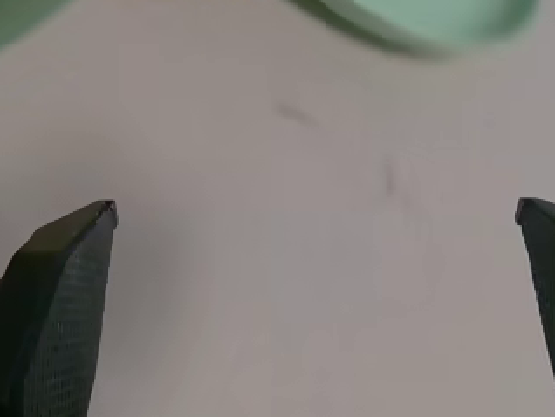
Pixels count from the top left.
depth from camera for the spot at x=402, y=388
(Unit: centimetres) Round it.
approx. 26 centimetres
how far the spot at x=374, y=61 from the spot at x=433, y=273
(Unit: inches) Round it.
approx. 4 inches
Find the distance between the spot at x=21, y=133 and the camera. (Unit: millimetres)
approx. 223 millimetres
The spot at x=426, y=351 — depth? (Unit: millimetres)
approx. 268 millimetres
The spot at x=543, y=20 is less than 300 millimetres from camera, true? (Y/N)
N
